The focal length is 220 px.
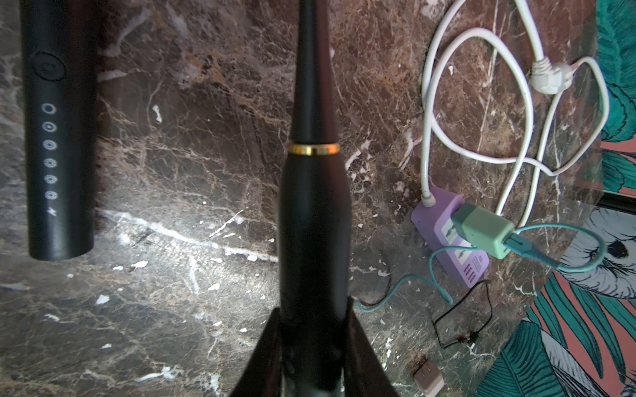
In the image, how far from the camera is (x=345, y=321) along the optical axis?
7.5 centimetres

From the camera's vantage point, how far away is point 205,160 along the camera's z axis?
0.15 meters

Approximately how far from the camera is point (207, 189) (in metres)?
0.16

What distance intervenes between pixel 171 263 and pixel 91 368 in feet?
0.29

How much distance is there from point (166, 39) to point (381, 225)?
0.757 ft

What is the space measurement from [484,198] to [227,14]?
0.37 metres

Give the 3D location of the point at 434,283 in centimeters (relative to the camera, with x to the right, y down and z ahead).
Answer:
(17.6, 12.2, 32.0)

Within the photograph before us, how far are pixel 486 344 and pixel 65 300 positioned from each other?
701mm

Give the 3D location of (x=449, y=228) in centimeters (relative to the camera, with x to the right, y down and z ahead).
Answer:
(15.4, 3.8, 25.0)

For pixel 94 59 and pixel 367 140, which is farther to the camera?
pixel 367 140

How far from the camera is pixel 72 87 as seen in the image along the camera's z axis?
0.10 m

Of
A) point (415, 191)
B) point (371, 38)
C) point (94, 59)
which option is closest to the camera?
point (94, 59)

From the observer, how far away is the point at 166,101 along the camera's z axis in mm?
135

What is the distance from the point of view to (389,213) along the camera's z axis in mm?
247

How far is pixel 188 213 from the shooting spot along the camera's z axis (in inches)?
6.19

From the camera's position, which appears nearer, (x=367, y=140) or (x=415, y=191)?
(x=367, y=140)

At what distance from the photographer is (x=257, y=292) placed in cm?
20.0

